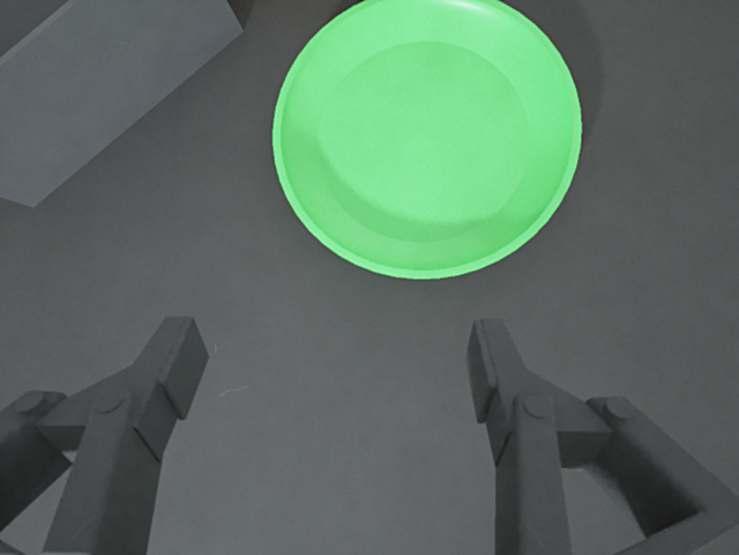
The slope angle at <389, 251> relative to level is 35 degrees.
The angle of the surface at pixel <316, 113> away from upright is 61 degrees.
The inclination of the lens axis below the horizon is 82 degrees.
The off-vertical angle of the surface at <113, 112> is 0 degrees.
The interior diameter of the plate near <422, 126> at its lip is 7 inches.
